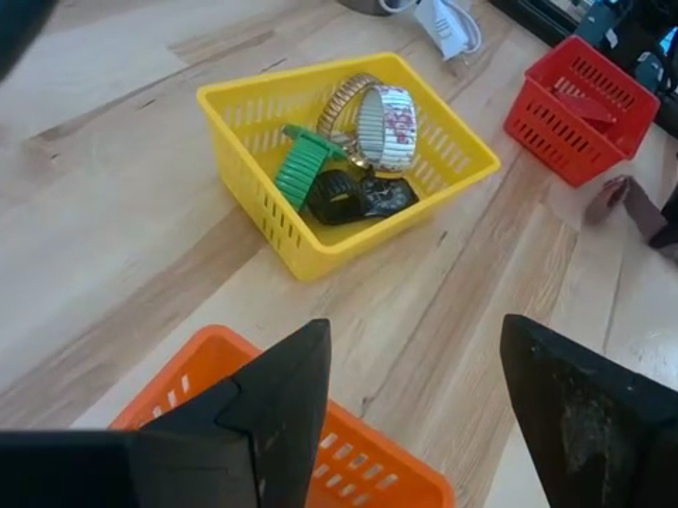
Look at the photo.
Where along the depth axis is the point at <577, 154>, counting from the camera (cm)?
Estimated at 37.6cm.

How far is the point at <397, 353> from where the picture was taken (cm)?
It's about 25.5cm away.

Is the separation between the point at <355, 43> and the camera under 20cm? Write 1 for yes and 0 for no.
0

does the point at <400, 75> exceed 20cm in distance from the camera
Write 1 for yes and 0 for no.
1

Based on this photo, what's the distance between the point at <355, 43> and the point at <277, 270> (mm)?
About 255mm apart.

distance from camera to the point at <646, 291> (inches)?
Roughly 14.0in.

